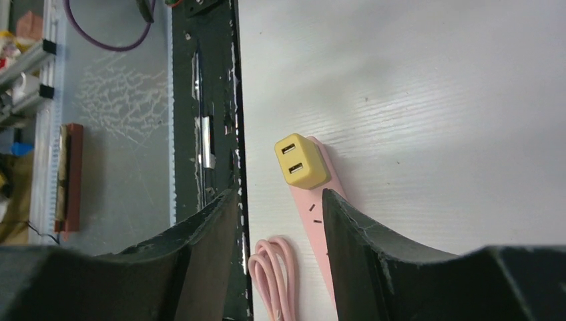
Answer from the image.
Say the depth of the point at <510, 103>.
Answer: About 0.23 metres.
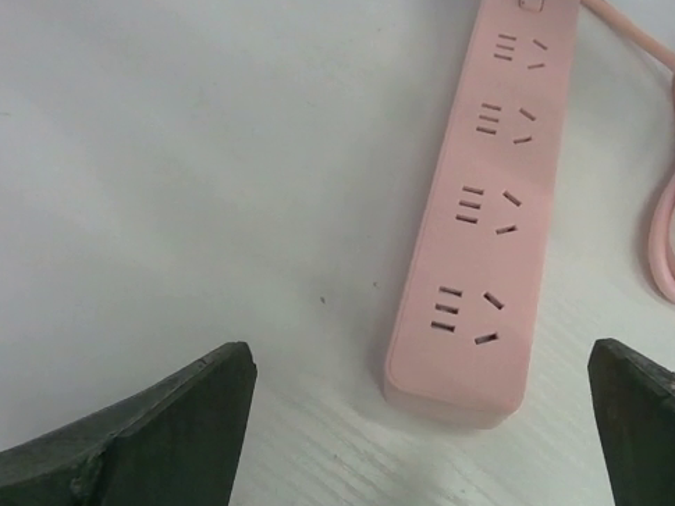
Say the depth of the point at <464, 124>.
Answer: About 0.23 metres.
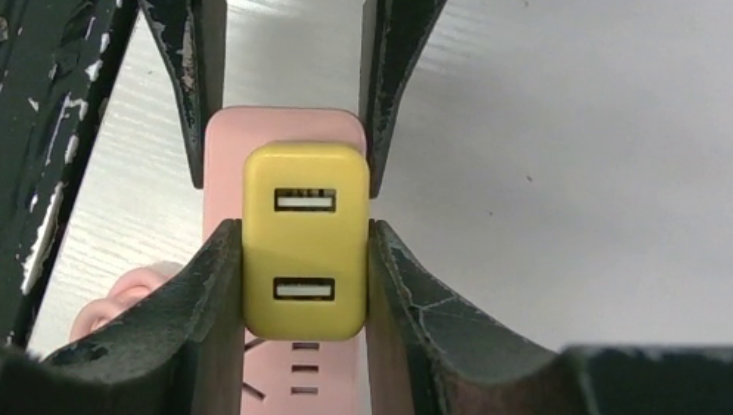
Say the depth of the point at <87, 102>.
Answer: About 0.25 metres.
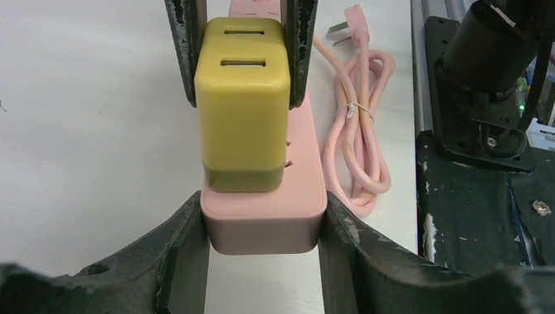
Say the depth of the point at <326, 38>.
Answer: About 0.35 metres.
